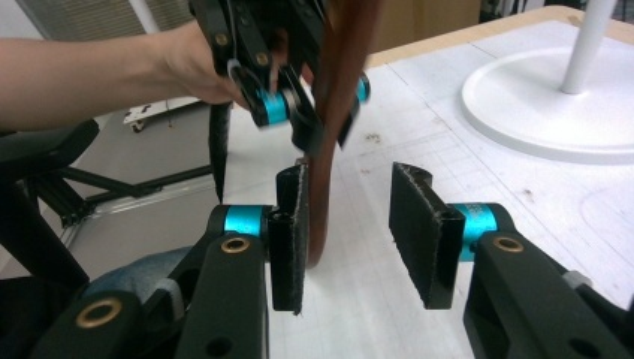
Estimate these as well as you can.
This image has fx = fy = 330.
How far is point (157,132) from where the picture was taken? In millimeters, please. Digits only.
2040

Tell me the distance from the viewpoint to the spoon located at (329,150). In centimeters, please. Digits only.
15.7

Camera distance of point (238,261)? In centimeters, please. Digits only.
6.1

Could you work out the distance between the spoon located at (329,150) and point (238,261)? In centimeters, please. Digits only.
10.3

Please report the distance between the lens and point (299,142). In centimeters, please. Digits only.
15.0

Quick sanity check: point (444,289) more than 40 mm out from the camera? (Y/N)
Y

